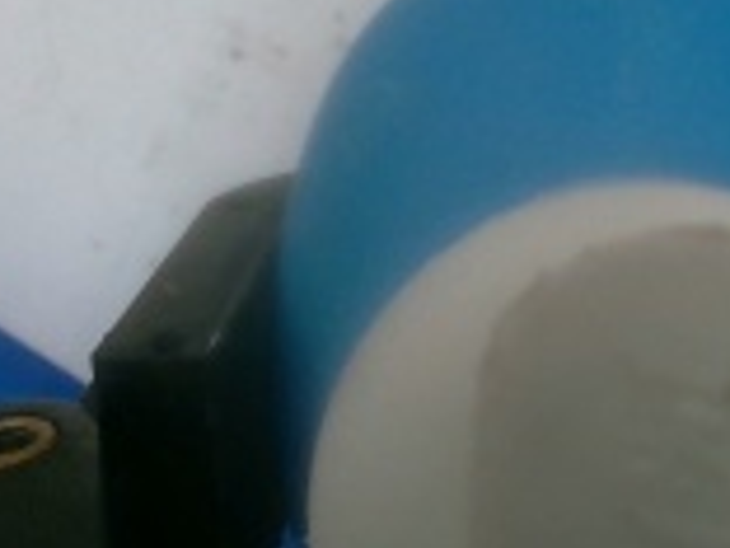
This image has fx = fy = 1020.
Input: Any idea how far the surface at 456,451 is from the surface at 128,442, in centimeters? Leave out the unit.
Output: 2.9
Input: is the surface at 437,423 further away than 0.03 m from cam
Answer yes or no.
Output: Yes
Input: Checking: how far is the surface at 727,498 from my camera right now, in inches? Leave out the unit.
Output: 2.3
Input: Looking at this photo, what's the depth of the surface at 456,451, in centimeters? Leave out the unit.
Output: 6.3
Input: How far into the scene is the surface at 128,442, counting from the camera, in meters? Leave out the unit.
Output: 0.079
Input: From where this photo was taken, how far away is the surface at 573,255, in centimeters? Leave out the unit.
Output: 6.1
